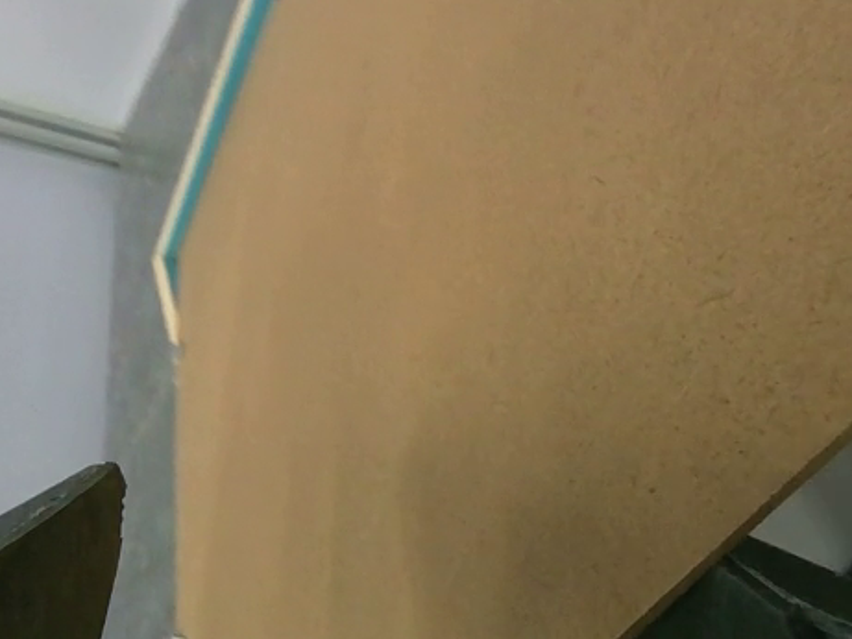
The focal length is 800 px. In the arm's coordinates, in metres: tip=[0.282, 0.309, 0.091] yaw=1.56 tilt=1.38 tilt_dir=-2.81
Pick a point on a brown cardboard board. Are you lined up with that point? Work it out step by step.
Brown cardboard board: at (631, 189)
Spot straight below the gripper: (446, 490)
Gap right in the image ~ 0.053 m
Gap up in the image ~ 0.042 m
Image right, in the arm's axes = (cos(yaw), sin(yaw)) = (cos(1.56), sin(1.56)) = (0.011, 1.000)
Image up, in the arm's axes = (-sin(yaw), cos(yaw)) = (-1.000, 0.011)
Move = gap right * image right + gap up * image up = 0.053 * (0.011, 1.000) + 0.042 * (-1.000, 0.011) = (-0.041, 0.053) m
Goal = tip + move = (0.282, 0.309) + (-0.041, 0.053) = (0.241, 0.362) m
Distance to move = sqrt((-0.041)**2 + 0.053**2) = 0.067 m
Lined up (within 0.02 m)? 0.067 >= 0.02, so no
